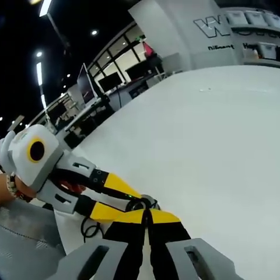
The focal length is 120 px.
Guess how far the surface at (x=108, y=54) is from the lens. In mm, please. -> 3301 millimeters.
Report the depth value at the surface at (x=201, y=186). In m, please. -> 0.134 meters.
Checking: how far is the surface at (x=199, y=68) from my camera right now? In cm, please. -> 90.7 centimeters.
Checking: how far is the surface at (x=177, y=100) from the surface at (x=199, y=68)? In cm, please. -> 84.5 centimeters.
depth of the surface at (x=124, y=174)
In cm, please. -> 22.2 centimeters.
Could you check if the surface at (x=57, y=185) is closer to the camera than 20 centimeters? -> Yes.
